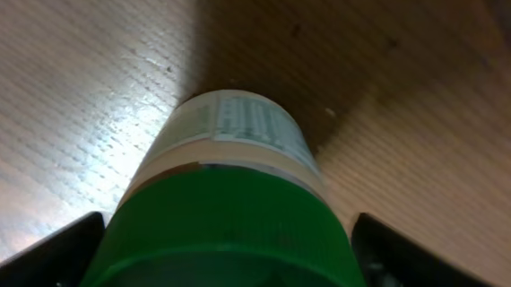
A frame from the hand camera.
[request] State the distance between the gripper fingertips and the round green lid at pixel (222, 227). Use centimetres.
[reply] 4.0
